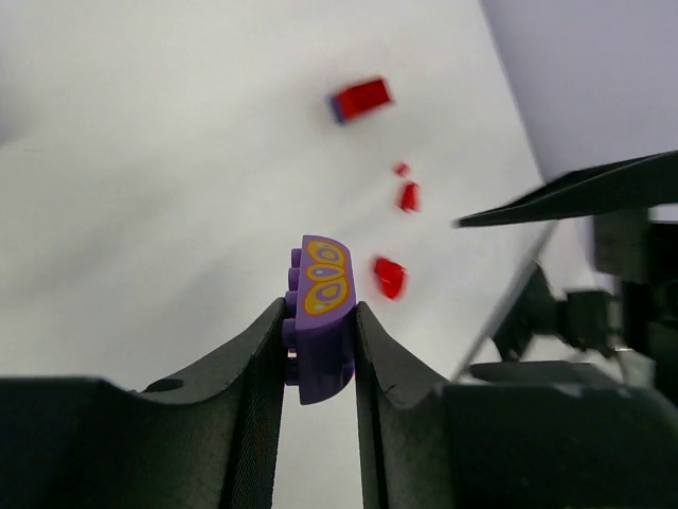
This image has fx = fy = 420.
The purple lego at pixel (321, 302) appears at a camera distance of 133 millimetres.
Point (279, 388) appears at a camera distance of 119 millimetres.
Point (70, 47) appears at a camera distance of 283 millimetres.
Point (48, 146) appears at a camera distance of 270 millimetres.
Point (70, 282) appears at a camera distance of 273 millimetres.
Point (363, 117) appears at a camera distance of 460 millimetres.
